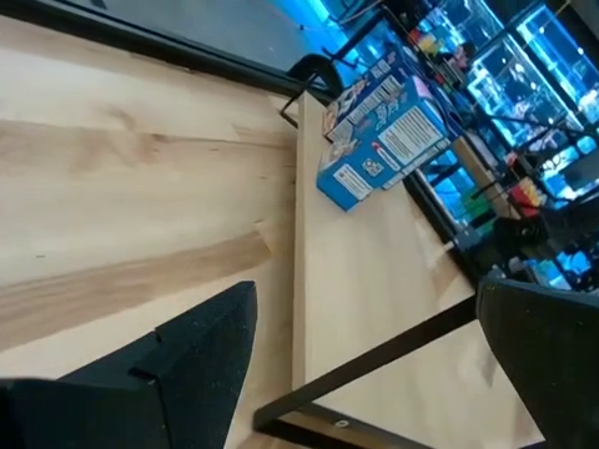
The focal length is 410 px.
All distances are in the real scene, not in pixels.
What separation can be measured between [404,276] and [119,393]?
384 mm

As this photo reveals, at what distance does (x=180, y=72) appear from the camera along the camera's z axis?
0.431 metres

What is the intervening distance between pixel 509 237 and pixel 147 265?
61.1cm

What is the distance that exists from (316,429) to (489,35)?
3805mm

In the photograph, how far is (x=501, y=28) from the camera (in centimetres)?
321.4

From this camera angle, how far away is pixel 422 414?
29.5cm

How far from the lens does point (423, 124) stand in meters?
0.339

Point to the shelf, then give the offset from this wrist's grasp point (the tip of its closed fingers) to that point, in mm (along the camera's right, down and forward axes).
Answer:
[365,287], offset (38, 34, 233)

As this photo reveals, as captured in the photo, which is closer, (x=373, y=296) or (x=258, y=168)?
(x=373, y=296)

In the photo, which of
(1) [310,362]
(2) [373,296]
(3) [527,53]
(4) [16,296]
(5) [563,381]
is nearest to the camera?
(5) [563,381]

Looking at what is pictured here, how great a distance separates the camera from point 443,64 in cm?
342.9

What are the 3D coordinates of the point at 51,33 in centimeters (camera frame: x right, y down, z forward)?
(-19.3, -15.0, 33.0)

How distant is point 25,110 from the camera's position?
0.273 m

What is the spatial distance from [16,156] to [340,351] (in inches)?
9.16

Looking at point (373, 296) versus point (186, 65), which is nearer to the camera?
point (373, 296)

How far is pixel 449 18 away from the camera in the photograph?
3394 millimetres

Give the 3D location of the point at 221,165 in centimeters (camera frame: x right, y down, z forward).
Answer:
(-7.4, -5.7, 39.4)

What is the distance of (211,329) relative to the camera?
7.9 centimetres
